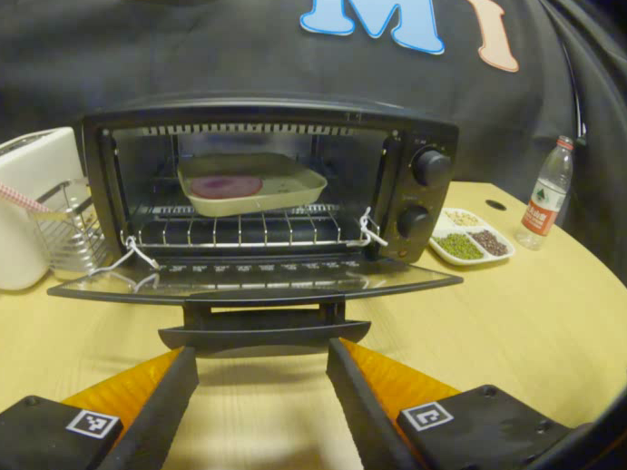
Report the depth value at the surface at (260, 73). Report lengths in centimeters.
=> Depth: 46.3 centimeters.
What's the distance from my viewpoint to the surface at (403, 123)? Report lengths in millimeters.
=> 232 millimeters, roughly.
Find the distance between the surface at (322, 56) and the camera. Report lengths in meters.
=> Looks like 0.471 meters.
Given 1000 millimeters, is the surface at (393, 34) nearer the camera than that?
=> yes
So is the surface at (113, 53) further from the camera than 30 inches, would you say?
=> no
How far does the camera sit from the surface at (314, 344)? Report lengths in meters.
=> Its depth is about 0.154 meters.
